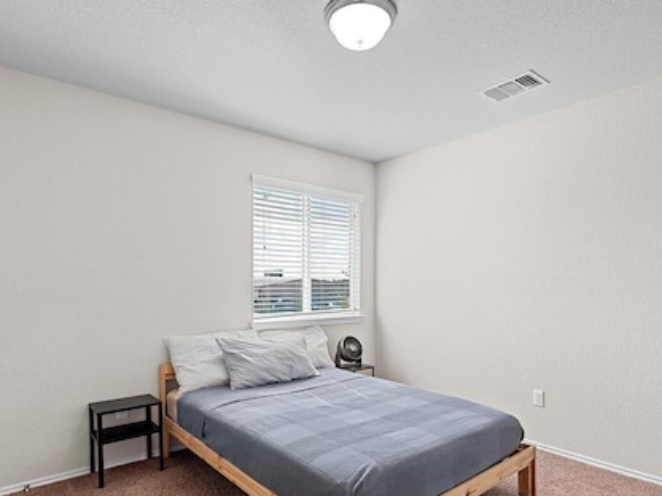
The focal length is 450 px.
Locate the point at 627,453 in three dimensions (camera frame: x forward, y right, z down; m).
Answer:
(2.84, 1.98, 1.37)

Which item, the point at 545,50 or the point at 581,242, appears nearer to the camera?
the point at 545,50

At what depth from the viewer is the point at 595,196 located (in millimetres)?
3140

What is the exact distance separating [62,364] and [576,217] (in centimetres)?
366

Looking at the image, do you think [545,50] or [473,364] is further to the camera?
[473,364]

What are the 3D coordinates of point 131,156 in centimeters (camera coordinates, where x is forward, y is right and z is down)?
(325, -141, -64)

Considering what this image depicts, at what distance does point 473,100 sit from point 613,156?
3.34ft

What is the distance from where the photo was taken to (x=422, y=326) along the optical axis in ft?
14.0

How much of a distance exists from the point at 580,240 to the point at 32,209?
3673mm

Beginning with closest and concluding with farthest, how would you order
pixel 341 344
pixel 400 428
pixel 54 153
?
1. pixel 400 428
2. pixel 54 153
3. pixel 341 344

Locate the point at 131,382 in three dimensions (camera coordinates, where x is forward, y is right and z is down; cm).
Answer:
(311, -141, 96)

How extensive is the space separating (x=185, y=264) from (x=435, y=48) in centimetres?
227

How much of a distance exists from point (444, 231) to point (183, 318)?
2397 millimetres

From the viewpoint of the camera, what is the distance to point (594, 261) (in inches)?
123

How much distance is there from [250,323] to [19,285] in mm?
1649

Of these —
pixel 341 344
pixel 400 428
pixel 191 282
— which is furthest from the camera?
pixel 341 344

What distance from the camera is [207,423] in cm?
258

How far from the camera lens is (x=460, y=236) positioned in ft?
13.1

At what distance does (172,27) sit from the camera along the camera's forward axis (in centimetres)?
239

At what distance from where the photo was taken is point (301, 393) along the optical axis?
9.68 ft

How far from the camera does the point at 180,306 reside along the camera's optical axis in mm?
3402

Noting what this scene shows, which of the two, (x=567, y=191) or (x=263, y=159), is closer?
(x=567, y=191)

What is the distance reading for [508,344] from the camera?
3.57m
